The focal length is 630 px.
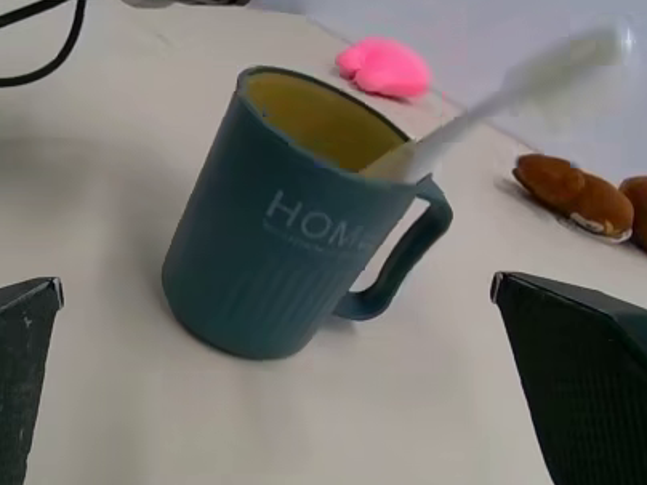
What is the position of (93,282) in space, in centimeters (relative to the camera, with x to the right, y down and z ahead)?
(-9.4, 1.6, 25.3)

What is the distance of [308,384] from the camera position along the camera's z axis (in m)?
0.256

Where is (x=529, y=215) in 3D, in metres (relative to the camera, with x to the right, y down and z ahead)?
(0.166, -0.022, 0.535)

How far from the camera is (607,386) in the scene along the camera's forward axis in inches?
3.03

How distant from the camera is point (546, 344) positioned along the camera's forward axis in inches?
3.59

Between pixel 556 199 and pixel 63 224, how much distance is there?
0.417m

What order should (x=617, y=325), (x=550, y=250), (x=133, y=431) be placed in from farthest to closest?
(x=550, y=250) > (x=133, y=431) > (x=617, y=325)

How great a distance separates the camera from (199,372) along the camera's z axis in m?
0.237

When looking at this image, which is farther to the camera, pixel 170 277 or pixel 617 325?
pixel 170 277

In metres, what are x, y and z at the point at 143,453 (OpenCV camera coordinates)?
(-0.057, 0.067, 0.197)

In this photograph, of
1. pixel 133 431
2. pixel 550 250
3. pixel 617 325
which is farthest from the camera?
pixel 550 250

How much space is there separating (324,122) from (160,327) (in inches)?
4.21

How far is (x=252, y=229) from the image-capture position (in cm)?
21.8

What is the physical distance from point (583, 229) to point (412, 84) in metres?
0.268

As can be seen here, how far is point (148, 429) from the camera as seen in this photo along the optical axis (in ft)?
0.674

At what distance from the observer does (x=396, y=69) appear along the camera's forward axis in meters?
0.718

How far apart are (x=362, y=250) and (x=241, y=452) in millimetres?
82

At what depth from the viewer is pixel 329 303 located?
0.805 feet

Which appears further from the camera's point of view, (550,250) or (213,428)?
(550,250)

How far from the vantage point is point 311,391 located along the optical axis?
0.254 m

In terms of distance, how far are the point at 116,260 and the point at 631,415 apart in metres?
0.234

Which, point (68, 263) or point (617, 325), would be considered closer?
point (617, 325)

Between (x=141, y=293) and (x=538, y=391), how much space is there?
0.197 meters
